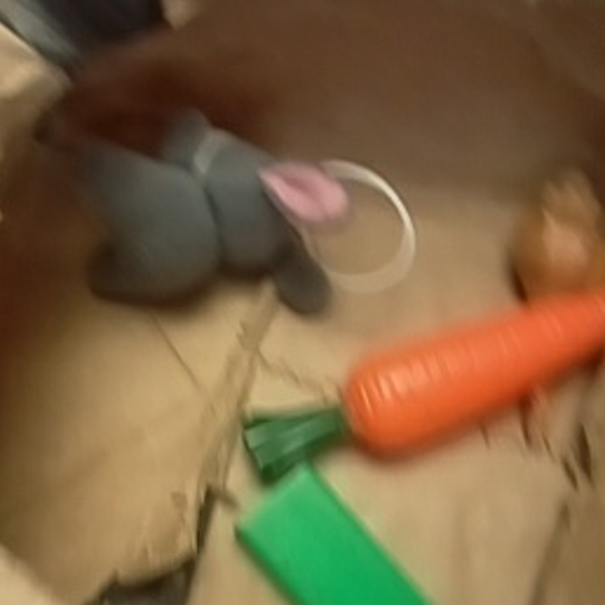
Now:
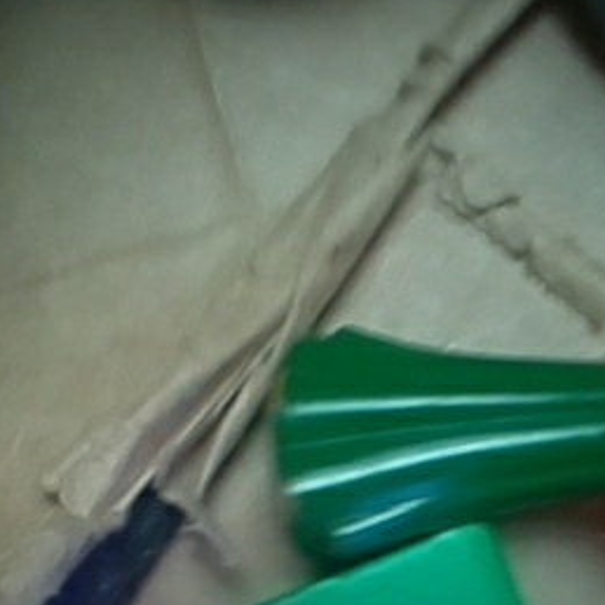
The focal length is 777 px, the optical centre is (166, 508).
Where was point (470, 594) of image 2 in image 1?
[307, 481]
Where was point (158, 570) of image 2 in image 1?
[212, 517]
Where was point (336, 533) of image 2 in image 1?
[272, 466]
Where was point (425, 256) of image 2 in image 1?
[263, 389]
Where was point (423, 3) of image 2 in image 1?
[237, 307]
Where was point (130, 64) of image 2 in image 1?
[147, 352]
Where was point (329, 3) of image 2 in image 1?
[206, 315]
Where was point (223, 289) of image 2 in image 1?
[206, 418]
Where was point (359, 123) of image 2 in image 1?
[229, 353]
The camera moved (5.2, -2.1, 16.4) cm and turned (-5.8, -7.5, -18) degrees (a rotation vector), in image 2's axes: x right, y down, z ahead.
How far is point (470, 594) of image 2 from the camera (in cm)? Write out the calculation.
In image 1: (307, 481)
Lens distortion: small
With the camera's turn undone = (307, 481) rotated by (5.8, 7.5, 18) degrees = (429, 464)
Disparity in y = 464 - 594 = -130 px
Pixels from centre = 464 - 508 = -44 px
Depth = (focal length × move down - pixels from centre × move ahead) / disparity = (777 × (-2.1) - (-44) × 16.4) / (-130) = (-1631.7 - (-721.6)) / (-130) = -910.1 / (-130) = 7.0 cm
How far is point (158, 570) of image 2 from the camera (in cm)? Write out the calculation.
In image 1: (212, 517)
Lens distortion: small
With the camera's turn undone = (212, 517) rotated by (5.8, 7.5, 18) degrees = (321, 469)
Disparity in x = 321 - 158 = 163 px
Pixels from centre = 321 - 166 = 155 px
Depth = (focal length × move right - pixels from centre × move ahead) / disparity = (777 × 5.2 - 155 × 16.4) / 163 = (4040.4 - 2542) / 163 = 1498.4 / 163 = 9.2 cm
